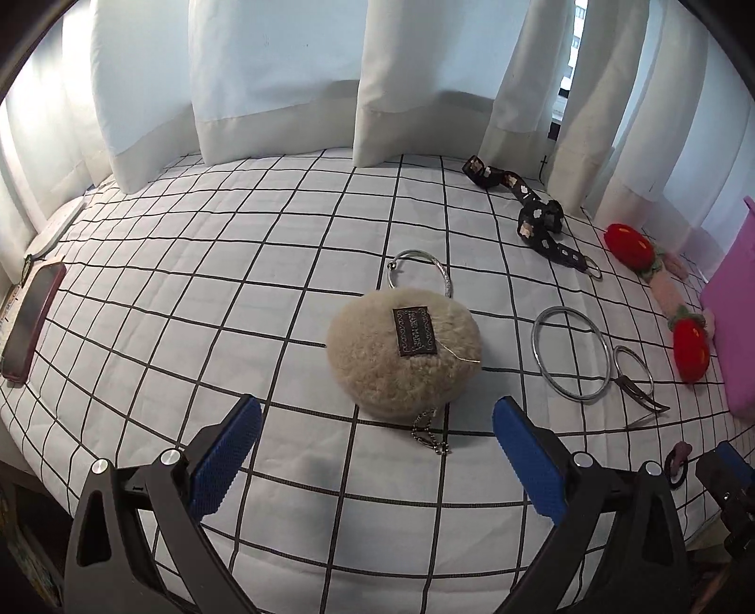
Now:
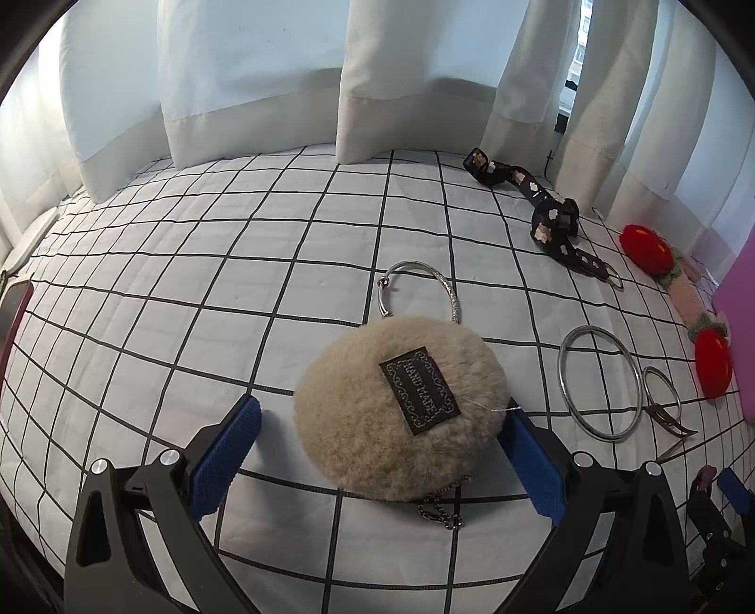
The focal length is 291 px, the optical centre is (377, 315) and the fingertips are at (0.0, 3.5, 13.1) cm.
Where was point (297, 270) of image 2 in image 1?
[322, 255]
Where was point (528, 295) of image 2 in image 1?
[509, 279]
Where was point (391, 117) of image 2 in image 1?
[401, 127]
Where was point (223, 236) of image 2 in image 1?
[258, 226]
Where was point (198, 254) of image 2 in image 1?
[237, 240]
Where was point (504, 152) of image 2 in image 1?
[500, 159]
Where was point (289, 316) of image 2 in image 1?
[317, 289]
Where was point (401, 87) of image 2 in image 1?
[411, 100]
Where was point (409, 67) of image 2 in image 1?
[417, 82]
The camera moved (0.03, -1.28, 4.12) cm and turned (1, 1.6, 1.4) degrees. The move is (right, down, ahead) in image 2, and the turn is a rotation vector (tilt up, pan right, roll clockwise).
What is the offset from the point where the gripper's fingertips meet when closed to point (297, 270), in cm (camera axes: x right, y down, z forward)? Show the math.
Match in image 1: (322, 255)
Lens distortion: too large to triangulate
Estimated depth ≈ 15.7 cm
Right of the camera ≈ -4.5 cm
Down from the camera ≈ -2.5 cm
Offset = (right, down, depth) − fingertips = (-4.5, -2.5, 15.7) − (0.0, 3.5, 13.1) = (-4.5, -6.0, 2.6) cm
Is that point where the fingertips would close? no
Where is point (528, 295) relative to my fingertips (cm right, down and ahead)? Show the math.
Match in image 1: (509, 279)
Lens distortion: significant, but it mostly cancels in the depth
With the camera's turn undone = (509, 279) rotated by (-1, -1.6, -1.4) degrees = (498, 281)
Shift in x = 498 − 528 = -30 px
Pixels from centre = 498 − 377 = 121 px
Depth = (focal length × move right − pixels from centre × move ahead) / shift = (291 × 0.03 − 121 × 4.12) / (-30) = (8.73 − 498.52) / (-30) = -489.79 / (-30) = 16.3 cm
Right of the camera ≈ 9.3 cm
Down from the camera ≈ -1.2 cm
Offset = (right, down, depth) − fingertips = (9.3, -1.2, 16.3) − (0.0, 3.5, 13.1) = (9.3, -4.7, 3.2) cm
Is that point where the fingertips would close? no
